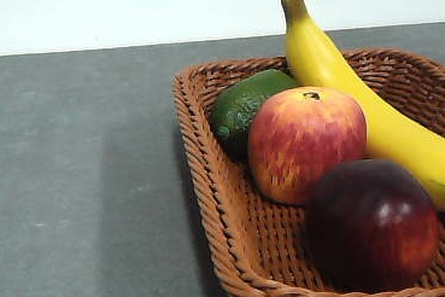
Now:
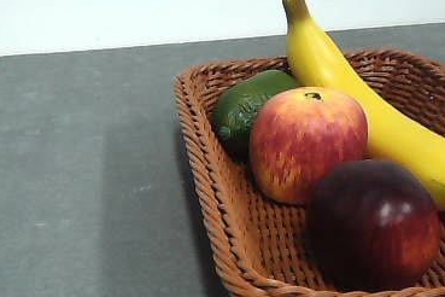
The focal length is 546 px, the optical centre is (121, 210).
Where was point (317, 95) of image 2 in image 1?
[316, 95]
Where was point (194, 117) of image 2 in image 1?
[193, 117]
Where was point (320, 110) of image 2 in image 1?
[318, 110]
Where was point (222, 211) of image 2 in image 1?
[221, 212]
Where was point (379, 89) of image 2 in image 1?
[378, 89]
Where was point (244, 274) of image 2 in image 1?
[242, 275]
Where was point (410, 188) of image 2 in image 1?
[409, 189]
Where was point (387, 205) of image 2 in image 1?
[386, 206]
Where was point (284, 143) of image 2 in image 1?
[282, 143]
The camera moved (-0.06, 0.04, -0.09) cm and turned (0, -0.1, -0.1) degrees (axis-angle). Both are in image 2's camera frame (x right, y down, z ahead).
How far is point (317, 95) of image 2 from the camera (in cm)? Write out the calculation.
Match in image 1: (316, 95)
Lens distortion: small
Without the rotation = (316, 95) rotated by (0, 0.1, 0.1) degrees = (317, 95)
Parallax in x = 317 - 317 = 0 px, too small to triangulate
Estimated depth ≈ 32.9 cm
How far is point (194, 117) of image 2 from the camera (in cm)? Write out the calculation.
Match in image 1: (193, 117)
Lens distortion: small
Without the rotation = (193, 117) rotated by (0, 0.1, 0.1) degrees = (194, 117)
Parallax in x = 194 - 194 = 0 px, too small to triangulate
Estimated depth ≈ 36.1 cm
